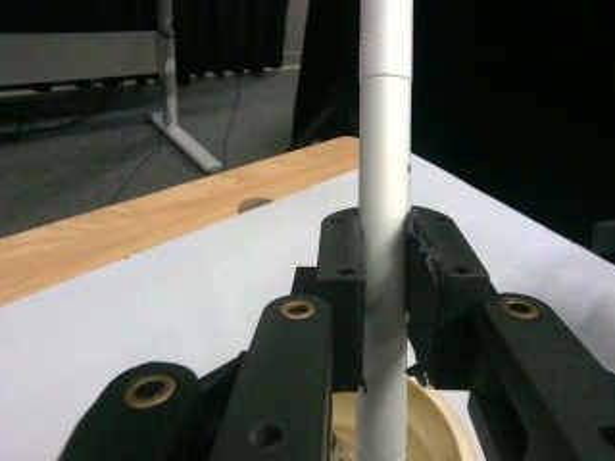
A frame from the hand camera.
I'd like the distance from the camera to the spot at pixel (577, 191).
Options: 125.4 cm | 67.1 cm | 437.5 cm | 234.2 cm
67.1 cm
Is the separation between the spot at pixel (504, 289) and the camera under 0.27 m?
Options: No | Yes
No
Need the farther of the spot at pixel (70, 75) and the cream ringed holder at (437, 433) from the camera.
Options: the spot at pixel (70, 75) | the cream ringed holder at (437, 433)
the spot at pixel (70, 75)
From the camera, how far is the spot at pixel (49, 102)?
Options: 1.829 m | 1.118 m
1.829 m
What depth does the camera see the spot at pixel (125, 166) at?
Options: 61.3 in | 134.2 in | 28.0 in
61.3 in
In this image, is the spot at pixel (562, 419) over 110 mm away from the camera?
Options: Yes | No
No
